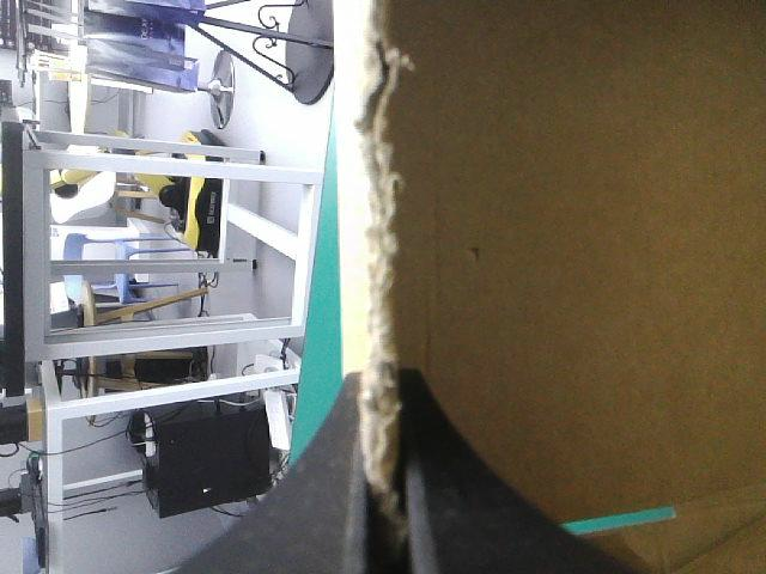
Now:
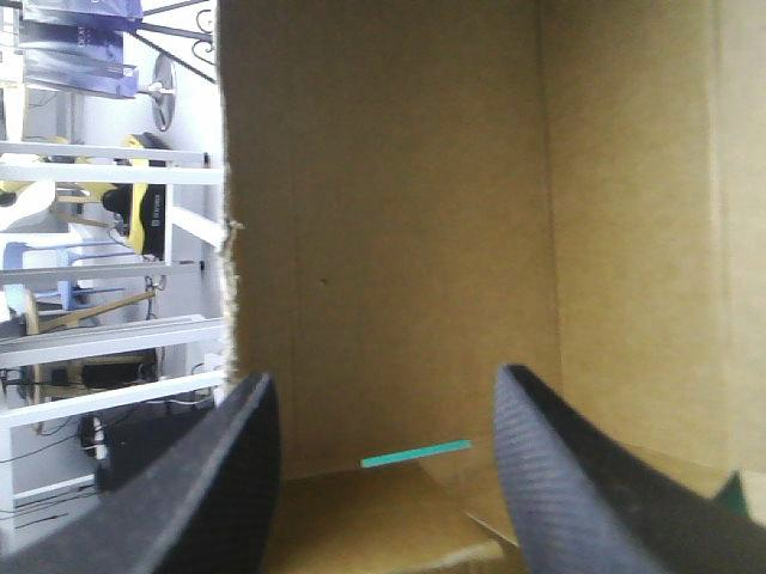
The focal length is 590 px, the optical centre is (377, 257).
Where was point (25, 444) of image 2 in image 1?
[77, 436]
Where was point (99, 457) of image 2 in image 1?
[149, 454]
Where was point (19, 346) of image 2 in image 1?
[76, 337]
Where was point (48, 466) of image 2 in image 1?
[98, 460]
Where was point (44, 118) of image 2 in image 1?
[106, 114]
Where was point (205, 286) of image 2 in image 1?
[257, 285]
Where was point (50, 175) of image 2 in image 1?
[112, 165]
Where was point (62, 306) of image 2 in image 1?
[119, 299]
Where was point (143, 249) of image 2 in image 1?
[197, 245]
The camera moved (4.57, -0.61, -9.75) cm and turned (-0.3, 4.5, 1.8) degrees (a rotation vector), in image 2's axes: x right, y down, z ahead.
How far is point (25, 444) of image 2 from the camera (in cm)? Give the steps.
In image 1: (77, 436)
Lens distortion: small
Corrected for the turn = (77, 436) rotated by (0.3, -4.5, -1.8) degrees = (23, 451)
Parallax in y = 451 - 444 = 7 px, too small to triangulate
Estimated depth ≈ 240.2 cm
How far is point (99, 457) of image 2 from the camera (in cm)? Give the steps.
In image 1: (149, 454)
Lens distortion: small
Corrected for the turn = (149, 454) rotated by (0.3, -4.5, -1.8) degrees = (101, 465)
Parallax in y = 465 - 457 = 8 px, too small to triangulate
Estimated depth ≈ 214.9 cm
